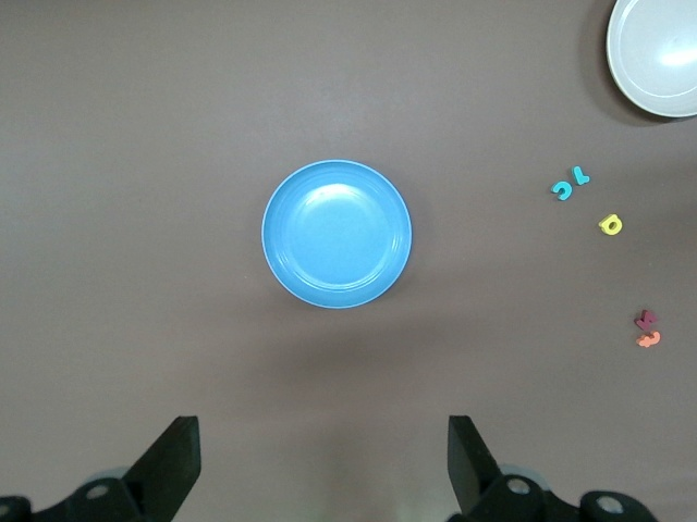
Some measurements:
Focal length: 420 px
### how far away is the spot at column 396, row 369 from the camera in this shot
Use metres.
Its depth is about 0.617 metres.

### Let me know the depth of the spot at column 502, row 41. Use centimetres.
The depth is 53.7 centimetres.

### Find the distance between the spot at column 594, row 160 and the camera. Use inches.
Its depth is about 22.3 inches.

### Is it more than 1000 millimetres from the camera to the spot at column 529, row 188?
No

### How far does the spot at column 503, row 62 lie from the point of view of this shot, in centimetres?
Somewhere near 54.2 centimetres.

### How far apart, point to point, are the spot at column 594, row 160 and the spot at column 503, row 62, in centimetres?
It comes to 18.0 centimetres.

